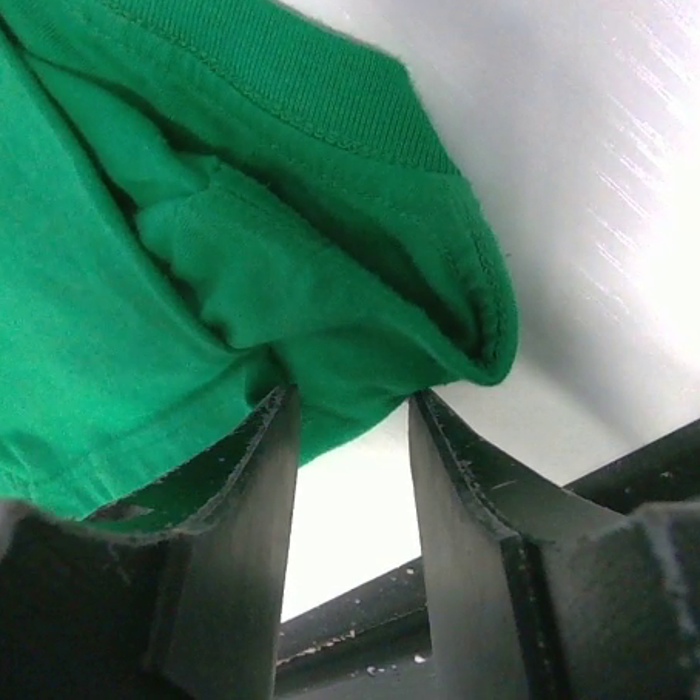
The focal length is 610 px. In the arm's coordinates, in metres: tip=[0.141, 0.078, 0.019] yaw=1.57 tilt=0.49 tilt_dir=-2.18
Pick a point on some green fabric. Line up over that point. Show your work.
Green fabric: at (154, 202)
Where the gripper would land: (352, 396)
Error right in the picture: about -0.044 m
Error up in the picture: about 0.047 m
Picture right, in the arm's axes = (cos(yaw), sin(yaw)) = (cos(1.57), sin(1.57)) = (0.001, 1.000)
Picture up, in the arm's axes = (-sin(yaw), cos(yaw)) = (-1.000, 0.001)
Move = error right * picture right + error up * picture up = -0.044 * (0.001, 1.000) + 0.047 * (-1.000, 0.001) = (-0.047, -0.044) m
Target = tip + move = (0.141, 0.078) + (-0.047, -0.044) = (0.094, 0.034) m
Length of the move = sqrt((-0.047)^2 + (-0.044)^2) = 0.064 m
Lined up before the move (within 0.02 m)? 0.064 >= 0.02, so no
